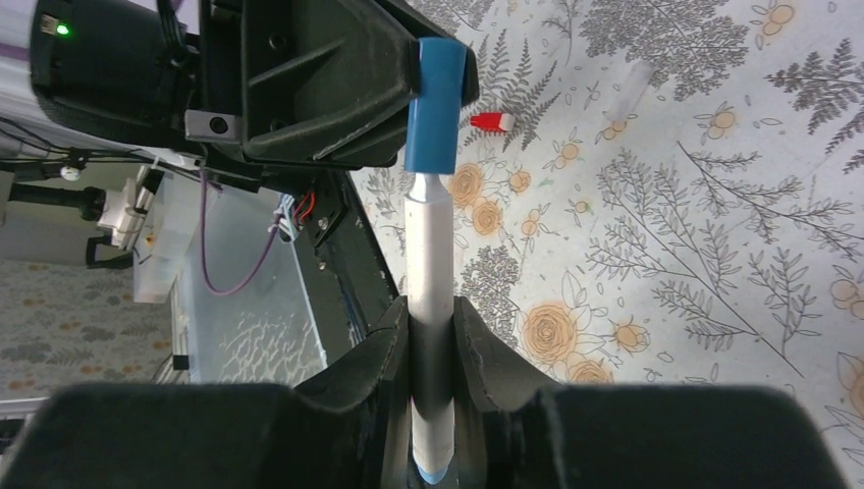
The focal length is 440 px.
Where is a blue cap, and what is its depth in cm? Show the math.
Position in the image: (432, 107)
Edge pixels: (427, 172), (444, 38)
Size in the image = √((444 − 427)² + (172 − 38)²) = 135 px
Physical size ≈ 3.0 cm
Distance = focal length × physical size ÷ size in the image = 440 × 3.0 ÷ 135 = 9.8 cm
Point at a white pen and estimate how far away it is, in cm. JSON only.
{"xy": [428, 245], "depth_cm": 11.2}
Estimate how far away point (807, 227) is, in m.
0.211
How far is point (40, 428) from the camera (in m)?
0.032
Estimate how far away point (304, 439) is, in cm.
3.8
